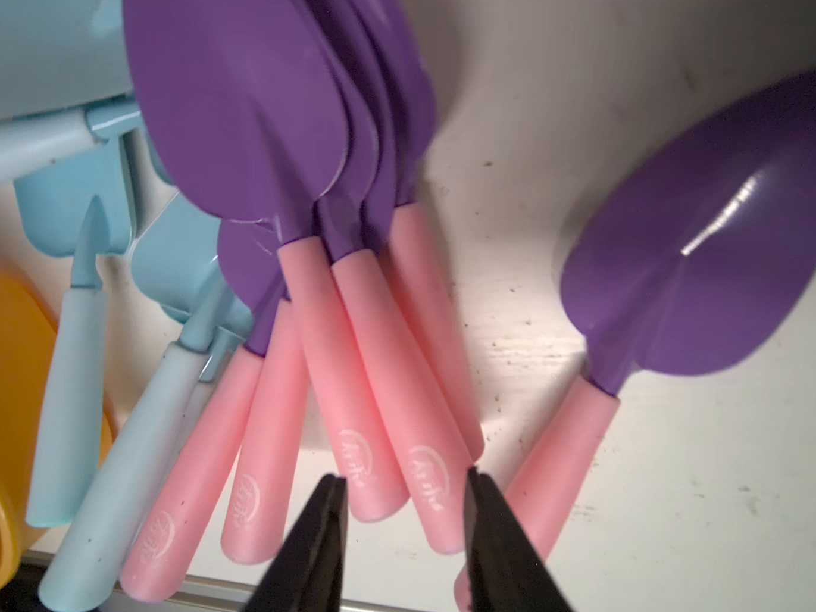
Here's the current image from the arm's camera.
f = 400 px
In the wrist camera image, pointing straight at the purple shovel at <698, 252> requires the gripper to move up.
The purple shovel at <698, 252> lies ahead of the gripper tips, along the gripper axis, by 6 centimeters.
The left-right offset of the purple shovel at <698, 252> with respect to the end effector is 10 centimeters to the right.
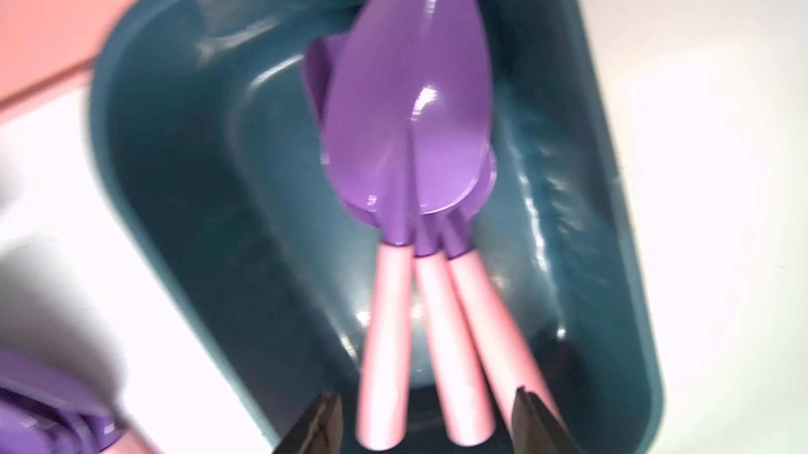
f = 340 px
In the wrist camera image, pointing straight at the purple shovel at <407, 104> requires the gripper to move up.
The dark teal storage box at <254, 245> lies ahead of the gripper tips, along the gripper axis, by 8 centimeters.
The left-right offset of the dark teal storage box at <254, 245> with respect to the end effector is 9 centimeters to the left.
